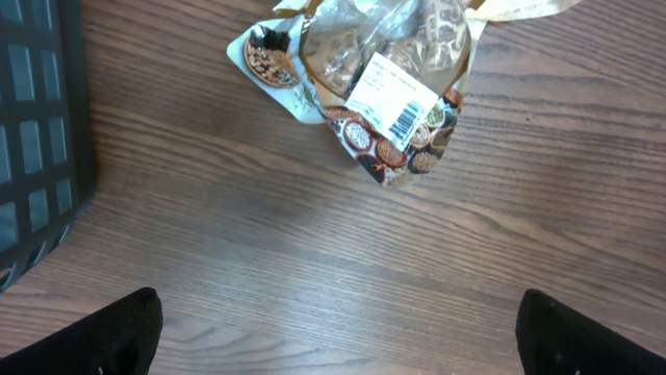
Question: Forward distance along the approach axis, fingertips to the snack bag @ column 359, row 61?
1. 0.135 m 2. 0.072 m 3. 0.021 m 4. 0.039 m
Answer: 1

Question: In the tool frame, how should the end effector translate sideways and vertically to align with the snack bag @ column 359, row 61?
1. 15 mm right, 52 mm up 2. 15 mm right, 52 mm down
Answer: 1

